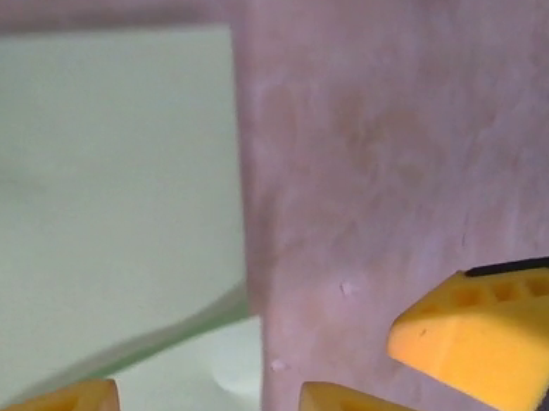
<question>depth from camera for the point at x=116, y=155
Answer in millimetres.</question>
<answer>161 mm</answer>
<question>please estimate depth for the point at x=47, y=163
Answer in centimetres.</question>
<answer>14.6 cm</answer>
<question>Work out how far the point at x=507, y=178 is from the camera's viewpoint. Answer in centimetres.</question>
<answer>38.0 cm</answer>
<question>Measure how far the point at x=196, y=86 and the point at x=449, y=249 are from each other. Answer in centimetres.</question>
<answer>20.3 cm</answer>
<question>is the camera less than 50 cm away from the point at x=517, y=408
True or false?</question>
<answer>true</answer>
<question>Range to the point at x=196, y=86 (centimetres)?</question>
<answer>18.2 cm</answer>
